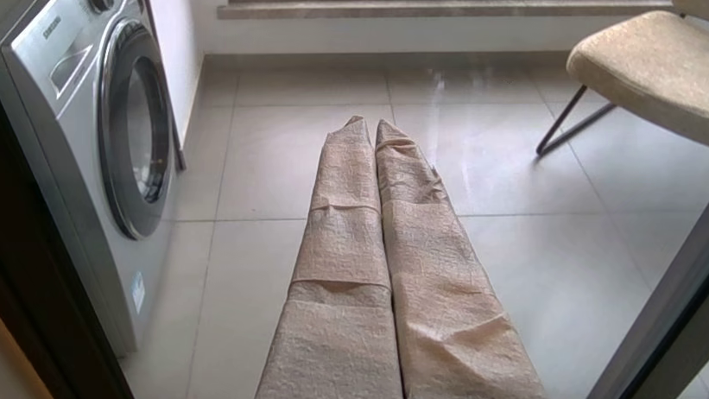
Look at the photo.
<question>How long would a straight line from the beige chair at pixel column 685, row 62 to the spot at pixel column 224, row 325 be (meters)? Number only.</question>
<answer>1.36</answer>
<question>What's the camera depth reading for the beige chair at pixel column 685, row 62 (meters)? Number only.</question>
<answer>1.51</answer>
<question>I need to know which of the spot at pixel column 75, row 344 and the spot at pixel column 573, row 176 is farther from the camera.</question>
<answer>spot at pixel column 573, row 176</answer>
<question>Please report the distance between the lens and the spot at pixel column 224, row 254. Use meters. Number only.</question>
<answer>1.47</answer>
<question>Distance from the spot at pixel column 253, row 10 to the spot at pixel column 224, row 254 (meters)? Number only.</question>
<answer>0.89</answer>
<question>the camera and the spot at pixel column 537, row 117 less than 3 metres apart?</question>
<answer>yes</answer>
